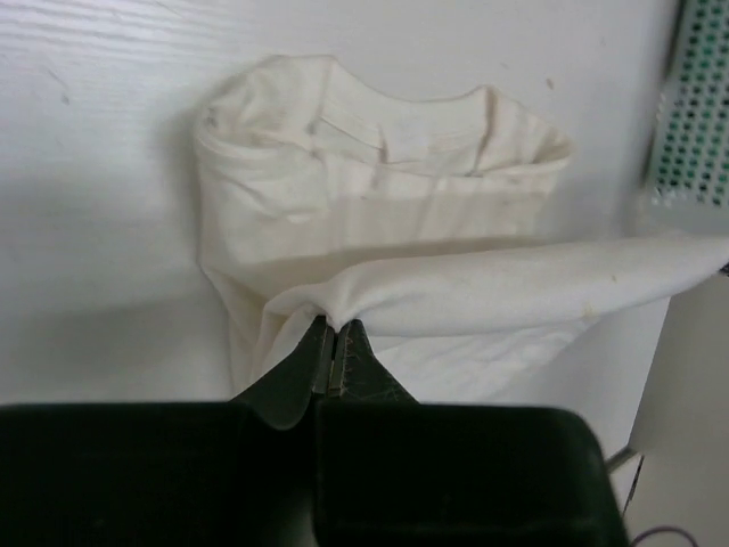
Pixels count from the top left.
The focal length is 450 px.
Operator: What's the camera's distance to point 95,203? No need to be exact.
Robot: Approximately 179 mm.
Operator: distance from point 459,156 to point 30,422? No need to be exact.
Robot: Approximately 285 mm.
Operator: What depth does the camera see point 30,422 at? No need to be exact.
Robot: Around 33 mm.
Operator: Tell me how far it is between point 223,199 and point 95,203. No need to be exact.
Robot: Close to 51 mm.
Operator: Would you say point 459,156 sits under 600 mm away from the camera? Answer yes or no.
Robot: yes
